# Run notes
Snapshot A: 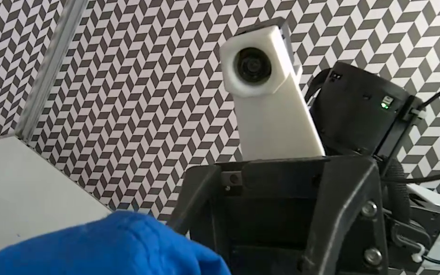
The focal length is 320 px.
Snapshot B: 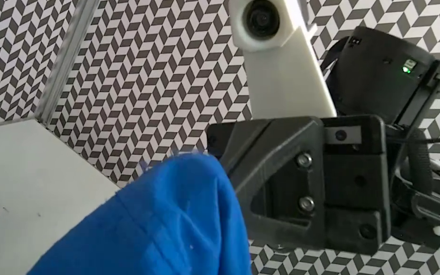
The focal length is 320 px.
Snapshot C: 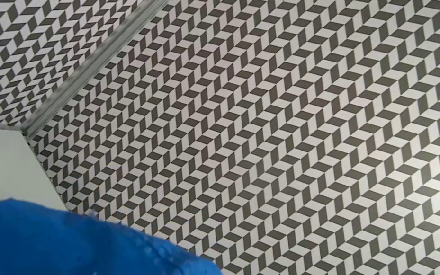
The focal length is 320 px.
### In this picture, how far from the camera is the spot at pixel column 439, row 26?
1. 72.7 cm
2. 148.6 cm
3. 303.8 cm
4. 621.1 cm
1

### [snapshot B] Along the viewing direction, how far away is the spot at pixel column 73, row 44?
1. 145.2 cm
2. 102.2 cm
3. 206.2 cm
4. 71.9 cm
4

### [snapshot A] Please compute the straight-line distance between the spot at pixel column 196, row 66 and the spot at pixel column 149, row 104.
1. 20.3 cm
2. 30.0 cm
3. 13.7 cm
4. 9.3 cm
3

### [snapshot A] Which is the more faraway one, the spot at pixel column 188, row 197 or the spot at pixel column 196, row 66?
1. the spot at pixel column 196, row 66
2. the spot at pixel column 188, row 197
1

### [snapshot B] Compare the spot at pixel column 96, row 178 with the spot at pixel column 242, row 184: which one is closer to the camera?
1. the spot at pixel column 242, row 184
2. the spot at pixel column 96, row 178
1

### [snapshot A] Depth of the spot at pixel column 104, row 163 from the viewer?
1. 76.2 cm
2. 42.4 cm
1

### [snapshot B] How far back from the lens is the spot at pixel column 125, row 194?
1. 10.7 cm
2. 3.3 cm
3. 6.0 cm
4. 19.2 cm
1

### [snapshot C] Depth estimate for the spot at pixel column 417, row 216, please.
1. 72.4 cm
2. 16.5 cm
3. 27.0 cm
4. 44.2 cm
1

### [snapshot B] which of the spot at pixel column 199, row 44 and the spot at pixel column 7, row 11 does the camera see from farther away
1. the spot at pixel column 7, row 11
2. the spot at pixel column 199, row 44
2

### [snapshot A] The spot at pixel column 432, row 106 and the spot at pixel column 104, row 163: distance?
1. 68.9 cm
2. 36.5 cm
1

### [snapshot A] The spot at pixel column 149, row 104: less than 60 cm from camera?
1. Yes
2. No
2

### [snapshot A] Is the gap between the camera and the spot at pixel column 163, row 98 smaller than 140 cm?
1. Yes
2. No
1

